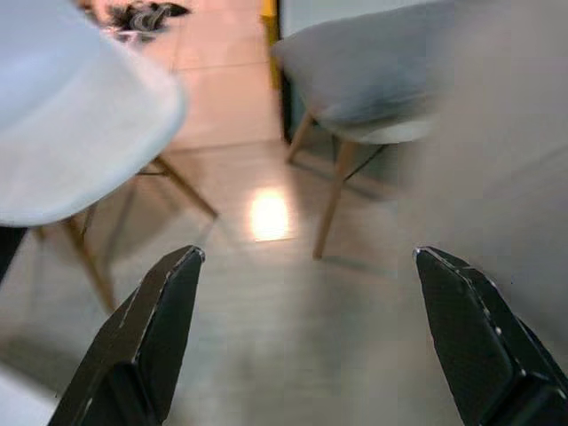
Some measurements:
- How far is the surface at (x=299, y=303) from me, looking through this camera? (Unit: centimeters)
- 85.7 centimeters.
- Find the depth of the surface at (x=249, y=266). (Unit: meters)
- 0.918 meters.
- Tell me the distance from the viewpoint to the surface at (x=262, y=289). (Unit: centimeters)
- 88.0 centimeters.
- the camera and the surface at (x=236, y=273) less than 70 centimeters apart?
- Nope.
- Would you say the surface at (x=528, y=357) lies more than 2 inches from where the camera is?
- Yep.
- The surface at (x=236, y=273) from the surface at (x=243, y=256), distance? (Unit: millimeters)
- 52 millimeters.
